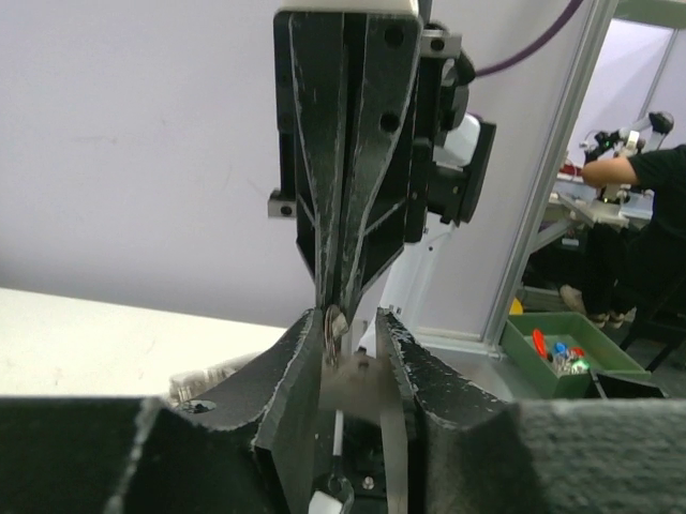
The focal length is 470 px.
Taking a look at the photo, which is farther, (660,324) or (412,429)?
(660,324)

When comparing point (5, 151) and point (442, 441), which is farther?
point (5, 151)

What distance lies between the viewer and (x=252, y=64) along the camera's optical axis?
2.423 feet

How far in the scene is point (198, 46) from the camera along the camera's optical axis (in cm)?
73.0

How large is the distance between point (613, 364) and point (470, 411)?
0.957m

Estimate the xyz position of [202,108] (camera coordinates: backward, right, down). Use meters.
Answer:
(-0.768, -0.230, -0.243)

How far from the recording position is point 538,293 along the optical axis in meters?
2.592

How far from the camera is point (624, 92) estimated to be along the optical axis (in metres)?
2.978

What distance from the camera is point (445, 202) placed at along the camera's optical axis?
551 millimetres

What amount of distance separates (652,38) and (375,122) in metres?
3.543

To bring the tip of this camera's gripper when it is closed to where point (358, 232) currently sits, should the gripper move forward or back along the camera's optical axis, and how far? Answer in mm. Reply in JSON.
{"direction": "forward", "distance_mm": 27}

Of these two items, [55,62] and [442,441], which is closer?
[442,441]

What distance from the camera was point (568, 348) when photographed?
0.934 metres

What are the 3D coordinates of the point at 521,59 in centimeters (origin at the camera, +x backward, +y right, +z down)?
(-69.8, 27.2, -30.0)

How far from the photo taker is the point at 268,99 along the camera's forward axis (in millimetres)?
760

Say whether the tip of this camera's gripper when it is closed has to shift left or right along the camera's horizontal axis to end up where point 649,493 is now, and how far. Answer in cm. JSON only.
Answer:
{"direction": "right", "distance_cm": 1.7}

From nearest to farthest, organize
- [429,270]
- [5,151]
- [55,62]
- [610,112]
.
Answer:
[429,270] → [55,62] → [5,151] → [610,112]

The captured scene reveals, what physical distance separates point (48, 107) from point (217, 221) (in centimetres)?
32.3

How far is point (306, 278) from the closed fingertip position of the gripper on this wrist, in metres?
0.752

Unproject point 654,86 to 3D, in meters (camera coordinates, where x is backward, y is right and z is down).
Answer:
(-2.956, 2.035, -1.116)

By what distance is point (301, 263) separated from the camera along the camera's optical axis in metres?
0.885

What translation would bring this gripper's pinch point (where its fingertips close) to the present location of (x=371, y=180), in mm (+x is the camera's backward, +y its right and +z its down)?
(-33, 8, -50)

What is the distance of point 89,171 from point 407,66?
788 millimetres

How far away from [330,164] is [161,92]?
2.248ft

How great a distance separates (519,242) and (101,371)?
722mm

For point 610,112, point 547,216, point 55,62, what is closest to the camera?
point 55,62

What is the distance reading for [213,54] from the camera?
73.3cm
